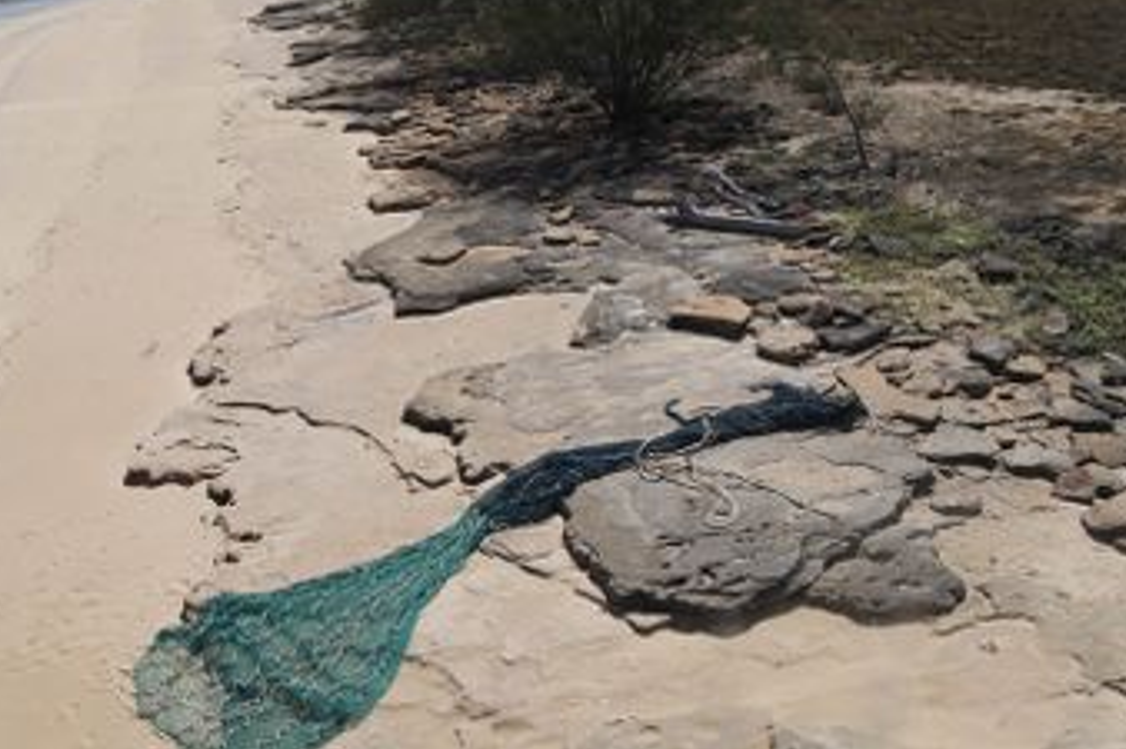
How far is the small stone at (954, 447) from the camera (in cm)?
503.5
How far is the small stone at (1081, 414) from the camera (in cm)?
514.8
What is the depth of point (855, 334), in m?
6.020
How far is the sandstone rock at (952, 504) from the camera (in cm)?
468.2
